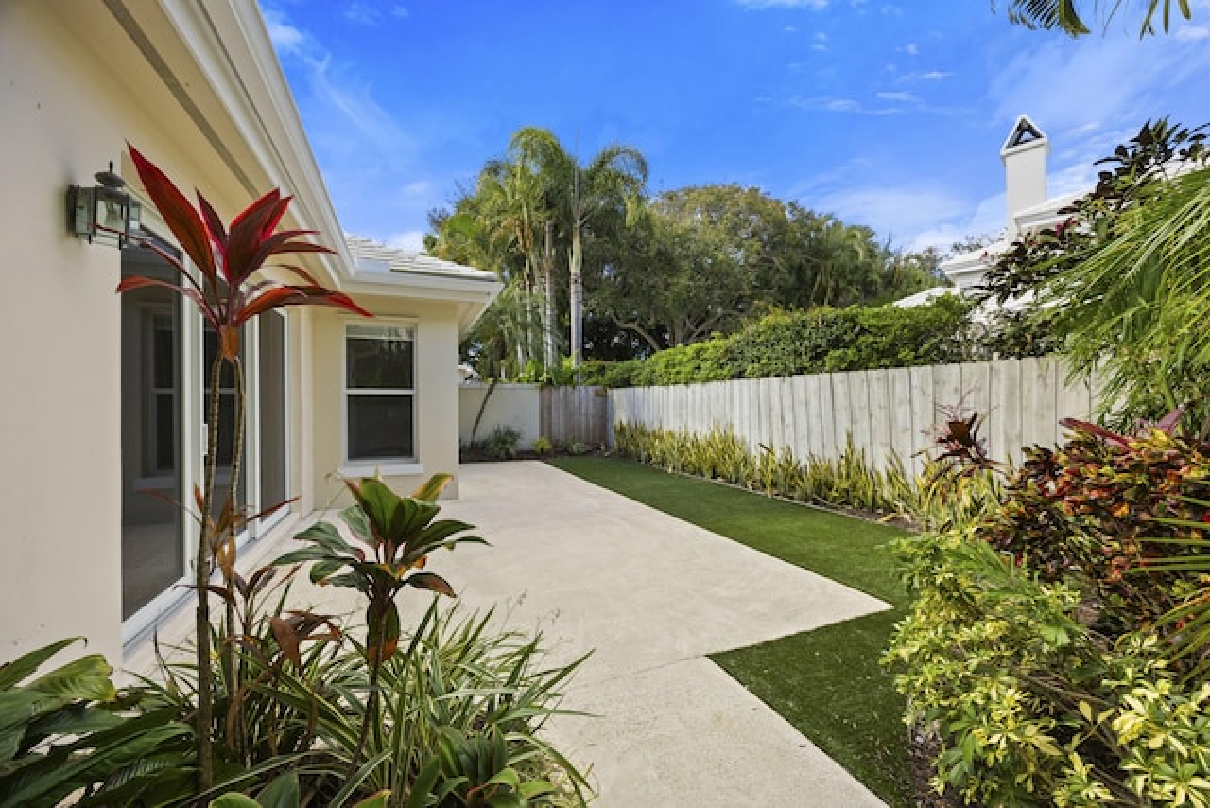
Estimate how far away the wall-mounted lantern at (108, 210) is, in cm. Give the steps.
Endpoints: (111, 161), (111, 240)
Actual size ≈ 30.2 cm
Apparent size = 240 - 161 = 79 px
Focal length ≈ 550 px
Distance from the camera = focal length * actual size / apparent size = 550 * 30.2 / 79 = 210.3 cm
